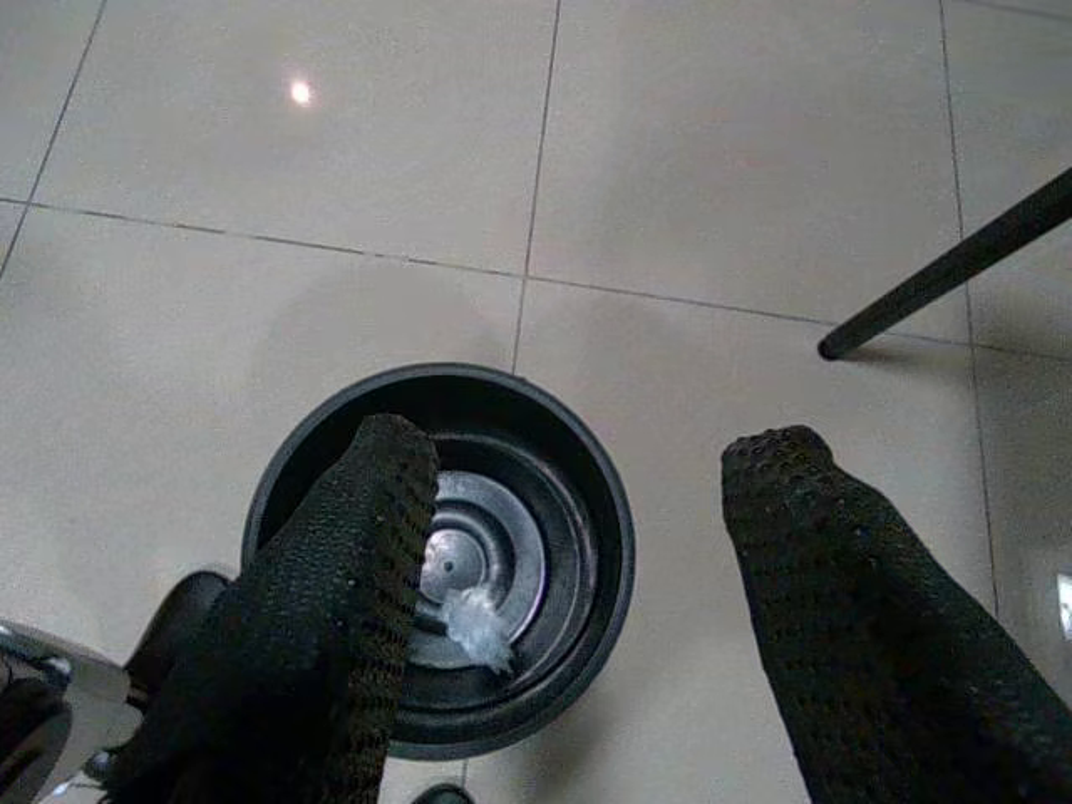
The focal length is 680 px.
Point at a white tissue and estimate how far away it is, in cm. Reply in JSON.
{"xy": [474, 623], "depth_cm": 58.4}
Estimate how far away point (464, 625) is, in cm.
58.3
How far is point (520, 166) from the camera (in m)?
0.735
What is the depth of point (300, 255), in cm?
68.2
